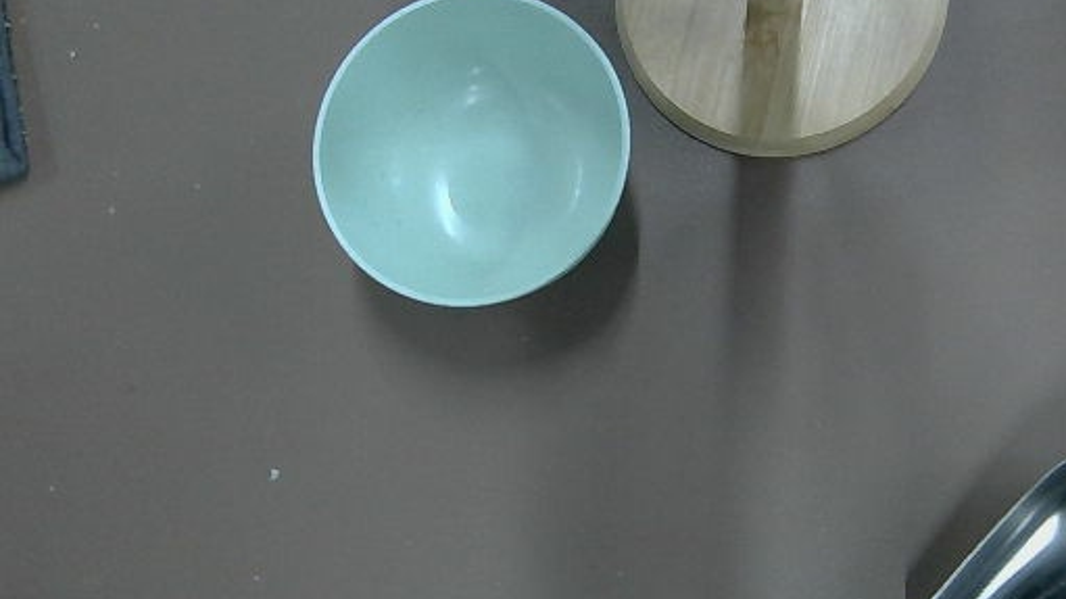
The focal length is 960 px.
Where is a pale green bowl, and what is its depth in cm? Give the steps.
Position in the image: (474, 124)
Edge pixels: (313, 148), (628, 148)
Apparent size = 628 − 313 = 315 px
Physical size ≈ 13.4 cm
Depth = focal length × physical size ÷ apparent size = 960 × 13.4 ÷ 315 = 40.8 cm
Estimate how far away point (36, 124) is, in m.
0.485
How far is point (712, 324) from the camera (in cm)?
43.7
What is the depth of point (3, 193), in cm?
48.4
